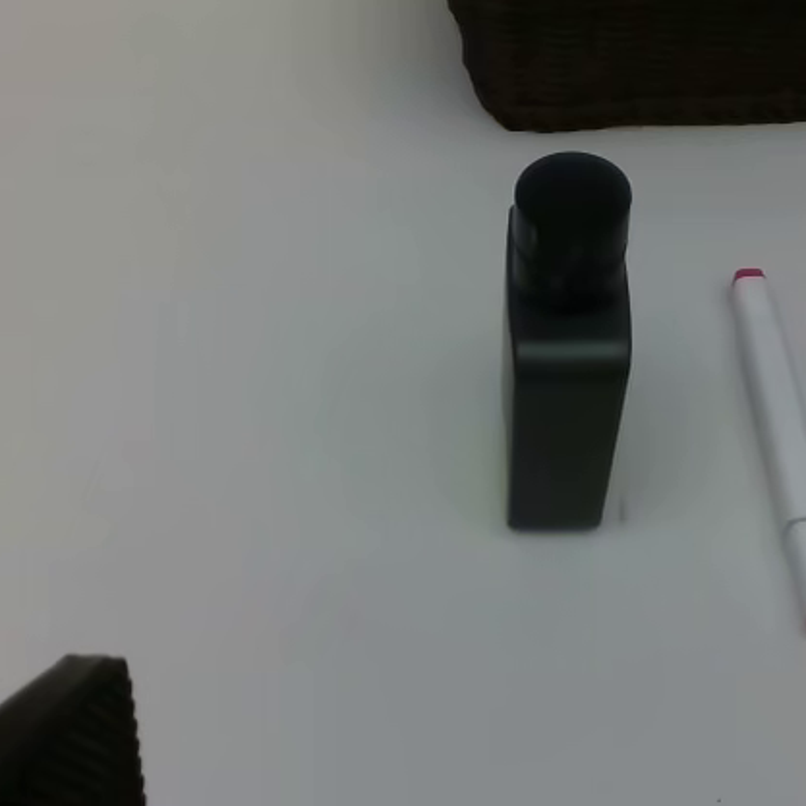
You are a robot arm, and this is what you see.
Could you work out how far sideways the hand needs to shift to line up with the pump bottle?
Right: 0.017 m
Approach-axis distance from fingertips to the pump bottle, please.
Approx. 0.207 m
Tell me if the marker is further right than the fingers. Write 1 for yes and 0 for no.
1
What advance is still needed to bring the fingertips level with the marker?
Approx. 0.278 m
